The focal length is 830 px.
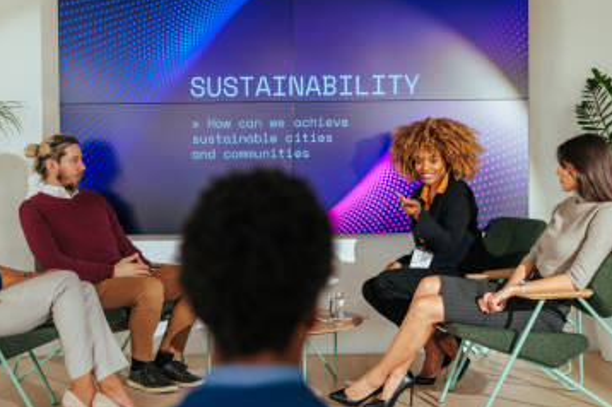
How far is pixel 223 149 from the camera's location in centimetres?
551

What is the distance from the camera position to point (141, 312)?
428 centimetres

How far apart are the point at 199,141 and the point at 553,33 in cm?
251

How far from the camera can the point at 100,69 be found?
543 centimetres

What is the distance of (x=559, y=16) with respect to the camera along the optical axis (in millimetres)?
5639

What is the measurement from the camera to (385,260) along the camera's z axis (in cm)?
562

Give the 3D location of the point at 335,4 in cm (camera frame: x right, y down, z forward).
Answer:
(20, -131, 546)

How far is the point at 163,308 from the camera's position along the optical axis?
4.62 m

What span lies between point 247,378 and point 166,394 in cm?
341

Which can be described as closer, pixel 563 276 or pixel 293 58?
pixel 563 276

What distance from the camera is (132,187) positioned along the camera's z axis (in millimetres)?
5468

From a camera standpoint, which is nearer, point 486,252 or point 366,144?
point 486,252

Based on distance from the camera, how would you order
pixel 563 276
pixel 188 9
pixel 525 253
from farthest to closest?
pixel 188 9 → pixel 525 253 → pixel 563 276

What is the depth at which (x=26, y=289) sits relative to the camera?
147 inches

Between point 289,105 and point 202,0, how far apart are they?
89cm

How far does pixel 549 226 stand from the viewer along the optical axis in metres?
4.07

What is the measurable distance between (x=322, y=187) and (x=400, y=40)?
1.10 meters

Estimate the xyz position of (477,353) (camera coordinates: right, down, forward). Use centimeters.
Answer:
(109, 95, 530)

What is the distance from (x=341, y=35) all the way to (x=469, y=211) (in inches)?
67.2

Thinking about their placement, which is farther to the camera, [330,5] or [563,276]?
[330,5]

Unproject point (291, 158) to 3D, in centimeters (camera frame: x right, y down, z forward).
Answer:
(-10, -30, 553)

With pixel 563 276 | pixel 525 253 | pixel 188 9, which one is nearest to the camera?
pixel 563 276

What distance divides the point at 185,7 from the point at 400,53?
1.45 meters
